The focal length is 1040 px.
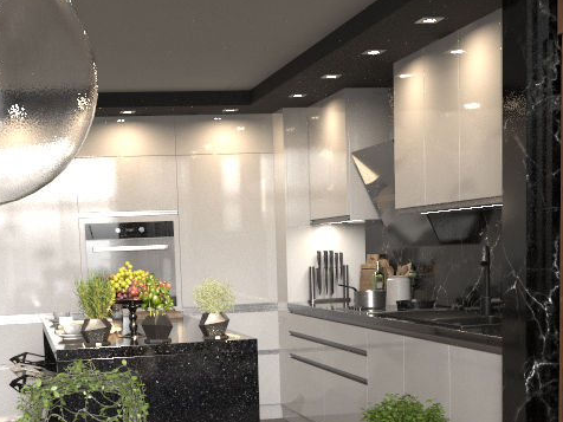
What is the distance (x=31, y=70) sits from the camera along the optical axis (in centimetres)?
91

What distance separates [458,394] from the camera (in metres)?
4.74

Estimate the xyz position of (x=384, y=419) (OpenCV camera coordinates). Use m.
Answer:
(0.31, 0.61, 3.03)

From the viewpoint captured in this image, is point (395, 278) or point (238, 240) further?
point (238, 240)

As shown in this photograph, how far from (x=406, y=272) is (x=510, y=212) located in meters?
2.62

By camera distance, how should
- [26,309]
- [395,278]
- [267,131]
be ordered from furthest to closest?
[267,131]
[26,309]
[395,278]

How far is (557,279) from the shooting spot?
413 centimetres

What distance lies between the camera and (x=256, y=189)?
25.9 ft

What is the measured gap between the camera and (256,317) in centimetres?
787

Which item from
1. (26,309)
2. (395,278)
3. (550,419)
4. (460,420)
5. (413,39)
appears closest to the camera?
(550,419)

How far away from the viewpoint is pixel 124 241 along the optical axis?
25.0ft

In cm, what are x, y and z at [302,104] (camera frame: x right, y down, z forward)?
(14, -73, 757)

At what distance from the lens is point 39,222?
7.49 metres

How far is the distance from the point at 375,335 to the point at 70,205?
2.80 meters

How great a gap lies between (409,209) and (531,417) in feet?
6.45

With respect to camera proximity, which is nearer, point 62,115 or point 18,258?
point 62,115

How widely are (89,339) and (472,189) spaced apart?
193 cm

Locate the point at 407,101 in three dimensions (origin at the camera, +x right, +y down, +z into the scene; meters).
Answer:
(0.67, -0.57, 5.84)

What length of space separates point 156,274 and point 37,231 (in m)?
0.93

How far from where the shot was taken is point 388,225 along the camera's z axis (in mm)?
6785

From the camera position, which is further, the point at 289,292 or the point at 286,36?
the point at 289,292

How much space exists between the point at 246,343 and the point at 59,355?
0.84 meters

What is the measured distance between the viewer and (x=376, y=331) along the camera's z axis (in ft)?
19.0
